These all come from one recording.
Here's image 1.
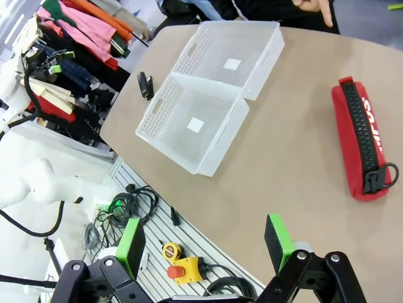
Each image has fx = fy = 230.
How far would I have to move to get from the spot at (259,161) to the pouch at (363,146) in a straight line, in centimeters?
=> 23.7 centimetres
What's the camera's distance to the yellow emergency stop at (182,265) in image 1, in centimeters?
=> 60.6 centimetres
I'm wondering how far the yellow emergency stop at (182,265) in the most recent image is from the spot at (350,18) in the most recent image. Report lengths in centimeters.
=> 204.5 centimetres
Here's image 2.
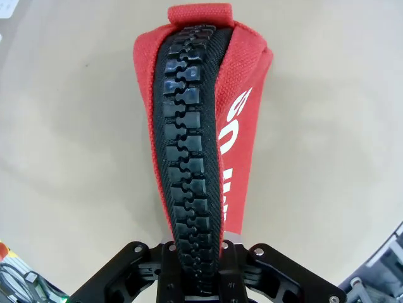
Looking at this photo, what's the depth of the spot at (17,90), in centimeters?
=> 18.1 centimetres
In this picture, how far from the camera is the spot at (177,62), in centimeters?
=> 6.8 centimetres
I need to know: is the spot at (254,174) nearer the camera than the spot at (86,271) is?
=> yep
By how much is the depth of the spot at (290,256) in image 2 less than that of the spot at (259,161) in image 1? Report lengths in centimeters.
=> 27.4 centimetres
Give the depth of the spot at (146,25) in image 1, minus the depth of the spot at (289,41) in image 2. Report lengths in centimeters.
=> 270.7 centimetres
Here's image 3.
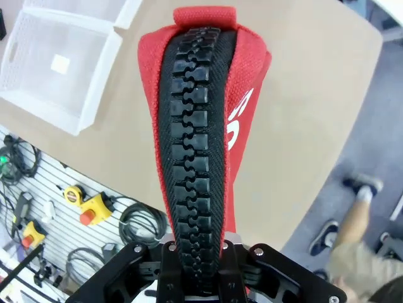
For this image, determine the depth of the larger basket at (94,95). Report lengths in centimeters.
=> 40.3 centimetres
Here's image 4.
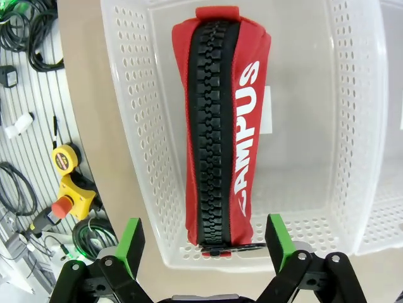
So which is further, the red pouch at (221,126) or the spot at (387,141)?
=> the spot at (387,141)
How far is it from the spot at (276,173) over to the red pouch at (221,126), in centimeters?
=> 14.5 centimetres
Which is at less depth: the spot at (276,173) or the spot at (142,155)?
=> the spot at (142,155)
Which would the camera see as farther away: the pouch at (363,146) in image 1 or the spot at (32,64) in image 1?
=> the spot at (32,64) in image 1
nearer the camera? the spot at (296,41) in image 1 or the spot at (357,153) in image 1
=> the spot at (357,153) in image 1
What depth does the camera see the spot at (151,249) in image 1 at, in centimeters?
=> 76.3 centimetres
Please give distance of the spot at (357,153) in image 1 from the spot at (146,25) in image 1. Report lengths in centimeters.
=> 327.9 centimetres
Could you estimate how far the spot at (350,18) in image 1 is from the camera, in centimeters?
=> 137.4 centimetres
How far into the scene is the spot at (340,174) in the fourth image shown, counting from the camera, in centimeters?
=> 22.9 centimetres
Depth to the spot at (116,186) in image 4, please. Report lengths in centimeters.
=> 29.8 centimetres
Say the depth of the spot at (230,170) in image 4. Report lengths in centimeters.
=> 14.7 centimetres
